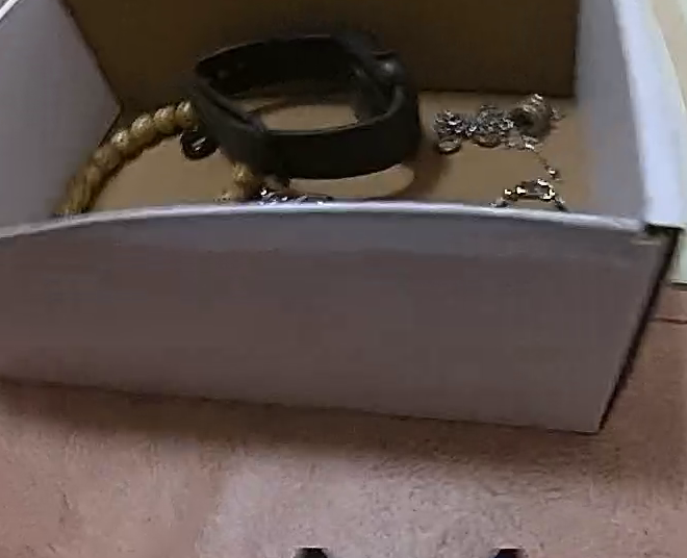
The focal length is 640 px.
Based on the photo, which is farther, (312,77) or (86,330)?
(312,77)

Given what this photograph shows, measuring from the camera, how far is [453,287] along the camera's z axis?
0.316 feet

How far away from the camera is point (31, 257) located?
109 mm

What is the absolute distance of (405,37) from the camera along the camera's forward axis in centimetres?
19.1

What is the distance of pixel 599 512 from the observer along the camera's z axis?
0.121 meters

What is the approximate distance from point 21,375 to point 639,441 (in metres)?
0.165

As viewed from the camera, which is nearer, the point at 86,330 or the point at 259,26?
the point at 86,330

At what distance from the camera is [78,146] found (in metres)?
0.216

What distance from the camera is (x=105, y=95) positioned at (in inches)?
8.94

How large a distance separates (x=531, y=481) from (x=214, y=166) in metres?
0.139

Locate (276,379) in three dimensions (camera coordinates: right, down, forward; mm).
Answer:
(-15, 21, 137)

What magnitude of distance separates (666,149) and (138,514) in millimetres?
135

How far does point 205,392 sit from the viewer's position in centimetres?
15.2

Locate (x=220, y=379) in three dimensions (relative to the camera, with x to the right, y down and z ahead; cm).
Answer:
(-2.8, 2.2, 14.3)

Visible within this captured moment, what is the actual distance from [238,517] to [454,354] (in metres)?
0.064

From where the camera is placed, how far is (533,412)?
12.7 centimetres

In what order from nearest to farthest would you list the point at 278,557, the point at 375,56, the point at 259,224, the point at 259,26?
1. the point at 259,224
2. the point at 278,557
3. the point at 375,56
4. the point at 259,26

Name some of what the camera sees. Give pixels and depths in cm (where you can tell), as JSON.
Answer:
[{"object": "black watch band", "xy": [310, 109]}, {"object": "white cardboard box", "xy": [258, 312], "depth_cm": 11.4}]
